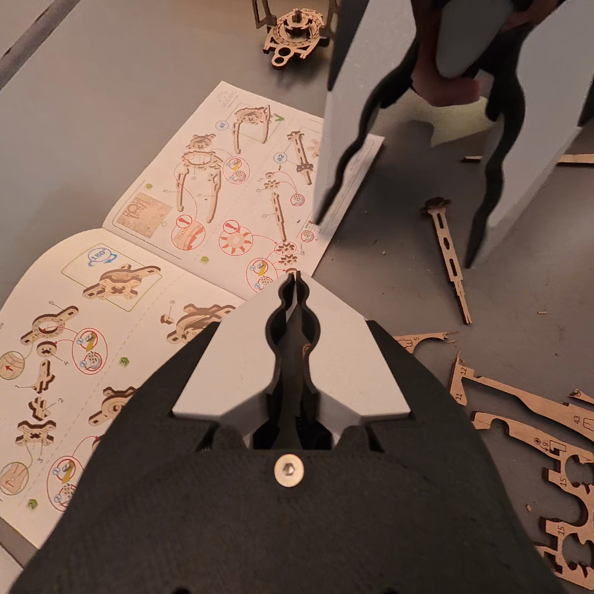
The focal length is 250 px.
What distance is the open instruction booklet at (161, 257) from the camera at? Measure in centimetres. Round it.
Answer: 16 centimetres
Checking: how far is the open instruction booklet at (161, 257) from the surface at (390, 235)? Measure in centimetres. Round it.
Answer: 15 centimetres
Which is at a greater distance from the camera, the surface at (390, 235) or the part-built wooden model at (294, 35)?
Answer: The part-built wooden model at (294, 35)
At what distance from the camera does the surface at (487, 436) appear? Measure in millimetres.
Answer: 130 millimetres
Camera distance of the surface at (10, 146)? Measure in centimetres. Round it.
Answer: 19 centimetres
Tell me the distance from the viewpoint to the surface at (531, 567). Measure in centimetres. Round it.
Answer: 4 centimetres
